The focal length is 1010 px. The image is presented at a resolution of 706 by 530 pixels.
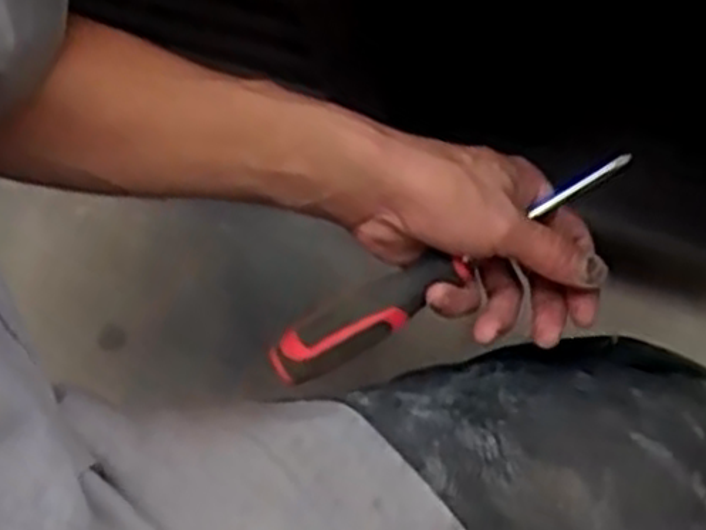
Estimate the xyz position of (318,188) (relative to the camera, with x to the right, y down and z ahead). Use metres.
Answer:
(-0.016, -0.037, 0.488)

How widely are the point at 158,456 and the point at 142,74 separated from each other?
0.178 m

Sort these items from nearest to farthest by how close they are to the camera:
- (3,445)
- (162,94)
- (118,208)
(3,445)
(162,94)
(118,208)

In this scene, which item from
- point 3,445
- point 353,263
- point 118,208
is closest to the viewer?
point 3,445

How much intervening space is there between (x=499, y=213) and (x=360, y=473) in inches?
5.71

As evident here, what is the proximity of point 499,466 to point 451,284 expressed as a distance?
0.094 meters

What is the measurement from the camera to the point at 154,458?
478mm

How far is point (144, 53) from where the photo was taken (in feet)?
1.555

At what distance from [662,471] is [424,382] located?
0.440 ft

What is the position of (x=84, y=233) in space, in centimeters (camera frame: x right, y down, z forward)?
(-23.7, -2.8, 91.0)

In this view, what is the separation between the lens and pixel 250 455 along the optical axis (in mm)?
481

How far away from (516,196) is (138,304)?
1.529 ft

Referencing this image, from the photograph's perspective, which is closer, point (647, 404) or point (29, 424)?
point (29, 424)

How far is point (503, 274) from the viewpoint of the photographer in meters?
0.532

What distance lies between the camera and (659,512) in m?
0.499

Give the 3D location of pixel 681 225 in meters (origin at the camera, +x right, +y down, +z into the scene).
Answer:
(0.229, -0.028, 0.689)

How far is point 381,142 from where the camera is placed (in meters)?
0.478

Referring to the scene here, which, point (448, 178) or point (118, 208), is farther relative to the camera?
point (118, 208)

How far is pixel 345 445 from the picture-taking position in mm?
503

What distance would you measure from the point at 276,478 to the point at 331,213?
13.0 centimetres

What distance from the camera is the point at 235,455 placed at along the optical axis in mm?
481

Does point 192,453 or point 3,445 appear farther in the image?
point 192,453

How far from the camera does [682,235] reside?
0.687 m
